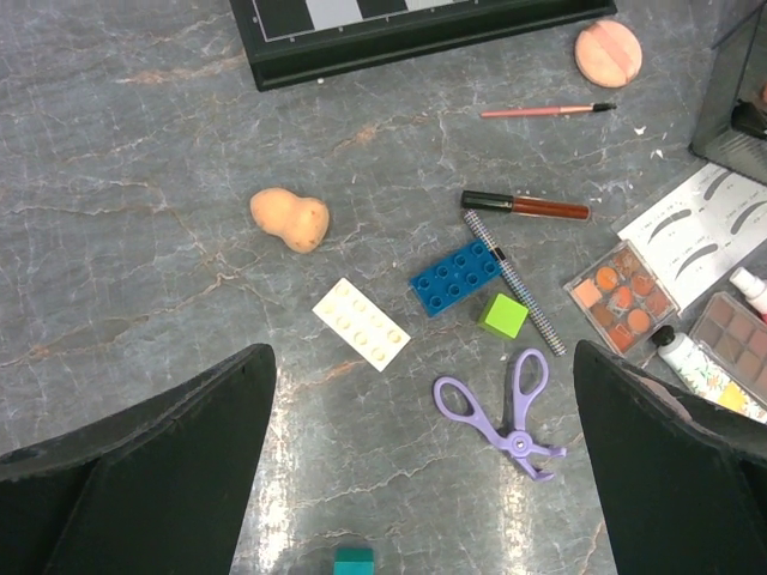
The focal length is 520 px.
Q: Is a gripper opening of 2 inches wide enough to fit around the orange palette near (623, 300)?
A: No.
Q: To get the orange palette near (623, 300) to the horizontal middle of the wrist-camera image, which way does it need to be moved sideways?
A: left
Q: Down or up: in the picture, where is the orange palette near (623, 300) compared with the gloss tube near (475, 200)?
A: down
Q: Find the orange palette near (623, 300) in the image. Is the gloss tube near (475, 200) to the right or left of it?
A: left
